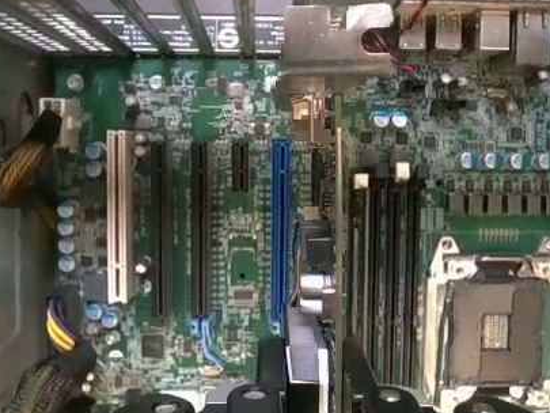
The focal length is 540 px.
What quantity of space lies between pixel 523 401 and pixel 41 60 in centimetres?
30.8

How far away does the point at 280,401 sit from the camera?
0.353ft

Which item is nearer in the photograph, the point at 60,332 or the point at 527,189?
the point at 60,332

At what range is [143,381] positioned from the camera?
0.929 feet

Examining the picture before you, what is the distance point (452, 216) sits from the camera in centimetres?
28.2

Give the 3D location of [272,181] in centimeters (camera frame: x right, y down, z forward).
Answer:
(-0.1, -1.3, 27.2)

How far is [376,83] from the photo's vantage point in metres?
0.274

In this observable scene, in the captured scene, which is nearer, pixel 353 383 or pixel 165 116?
pixel 353 383

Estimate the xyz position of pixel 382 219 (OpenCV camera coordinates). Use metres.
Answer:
(0.056, 0.007, 0.278)

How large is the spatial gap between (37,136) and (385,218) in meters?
0.170

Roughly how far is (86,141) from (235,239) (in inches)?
3.61

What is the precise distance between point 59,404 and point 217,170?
0.423 ft

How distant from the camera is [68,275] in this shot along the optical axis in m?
0.276

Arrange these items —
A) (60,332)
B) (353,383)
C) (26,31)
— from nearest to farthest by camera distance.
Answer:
(353,383)
(26,31)
(60,332)

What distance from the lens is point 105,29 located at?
21.4cm

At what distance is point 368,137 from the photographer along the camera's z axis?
27.7 centimetres

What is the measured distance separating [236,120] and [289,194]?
47 millimetres

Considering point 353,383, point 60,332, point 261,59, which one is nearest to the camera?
point 353,383

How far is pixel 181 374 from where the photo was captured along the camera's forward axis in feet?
0.929

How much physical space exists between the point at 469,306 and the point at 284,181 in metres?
0.118

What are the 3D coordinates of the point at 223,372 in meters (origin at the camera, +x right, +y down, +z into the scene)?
(-0.027, 0.088, 0.285)

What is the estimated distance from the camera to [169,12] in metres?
0.194

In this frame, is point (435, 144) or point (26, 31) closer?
point (26, 31)
